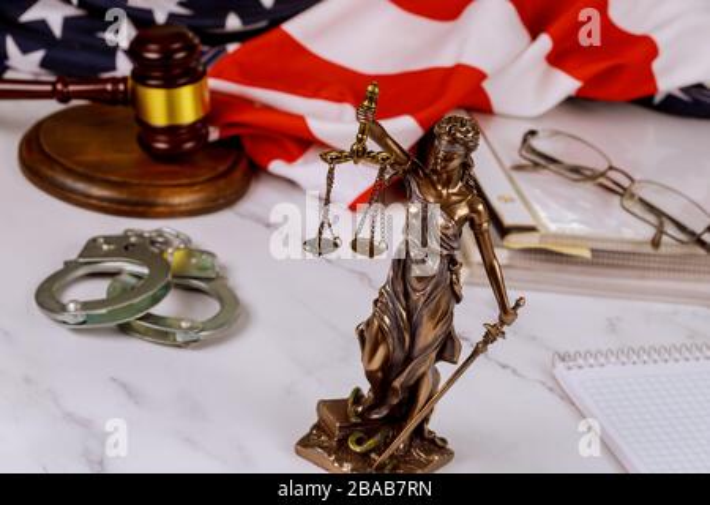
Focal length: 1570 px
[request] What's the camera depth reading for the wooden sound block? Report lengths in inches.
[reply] About 40.8 in from the camera.
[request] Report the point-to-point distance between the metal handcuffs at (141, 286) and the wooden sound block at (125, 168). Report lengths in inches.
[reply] That's roughly 5.9 in.
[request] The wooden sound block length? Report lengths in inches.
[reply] Approximately 6.0 in.
